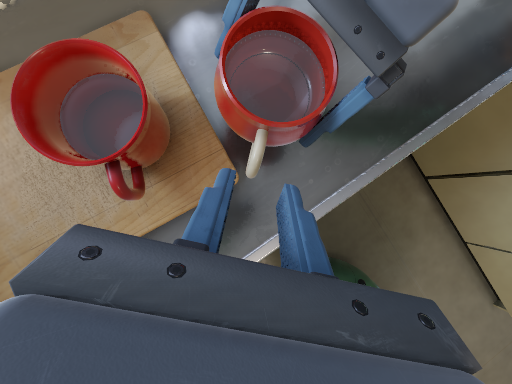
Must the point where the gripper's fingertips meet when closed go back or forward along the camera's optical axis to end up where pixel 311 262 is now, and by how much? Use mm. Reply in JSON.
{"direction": "back", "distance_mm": 63}

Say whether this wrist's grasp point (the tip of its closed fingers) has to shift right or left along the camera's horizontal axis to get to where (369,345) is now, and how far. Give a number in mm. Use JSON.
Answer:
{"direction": "right", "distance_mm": 26}

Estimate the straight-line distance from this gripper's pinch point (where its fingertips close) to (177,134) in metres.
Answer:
0.183

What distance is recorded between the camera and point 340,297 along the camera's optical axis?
0.063 metres

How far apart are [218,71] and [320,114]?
0.297 feet

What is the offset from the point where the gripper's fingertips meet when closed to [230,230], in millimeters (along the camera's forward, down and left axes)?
(165, 56, 37)

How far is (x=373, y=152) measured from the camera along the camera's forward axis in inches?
13.40

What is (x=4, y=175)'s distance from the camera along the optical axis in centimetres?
26.7

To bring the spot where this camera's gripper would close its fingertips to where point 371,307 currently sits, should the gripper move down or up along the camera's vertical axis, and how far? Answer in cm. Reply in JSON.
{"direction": "down", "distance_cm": 3.4}

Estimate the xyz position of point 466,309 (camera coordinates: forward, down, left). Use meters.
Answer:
(1.257, 0.655, -1.173)

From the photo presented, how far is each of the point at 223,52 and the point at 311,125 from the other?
90mm

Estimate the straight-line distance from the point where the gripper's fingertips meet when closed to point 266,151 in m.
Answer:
0.180

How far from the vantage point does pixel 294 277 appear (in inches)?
2.56

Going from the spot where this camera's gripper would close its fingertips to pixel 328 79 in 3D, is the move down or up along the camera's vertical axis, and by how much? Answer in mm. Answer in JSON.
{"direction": "up", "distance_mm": 91}

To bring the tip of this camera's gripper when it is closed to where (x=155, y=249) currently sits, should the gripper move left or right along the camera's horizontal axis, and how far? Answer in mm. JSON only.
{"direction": "left", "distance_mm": 28}

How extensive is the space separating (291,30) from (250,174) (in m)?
0.129

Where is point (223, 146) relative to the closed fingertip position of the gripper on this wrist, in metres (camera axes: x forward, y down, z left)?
(0.163, -0.062, 0.046)

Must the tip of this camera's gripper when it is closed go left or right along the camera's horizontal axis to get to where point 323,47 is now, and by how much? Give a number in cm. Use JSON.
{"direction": "right", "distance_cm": 5.4}

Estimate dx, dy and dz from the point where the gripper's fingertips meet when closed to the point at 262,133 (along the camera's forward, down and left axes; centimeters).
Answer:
(2.6, -4.5, -0.4)

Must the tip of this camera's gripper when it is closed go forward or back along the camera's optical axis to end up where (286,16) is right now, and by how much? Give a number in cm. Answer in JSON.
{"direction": "forward", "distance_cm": 2.3}
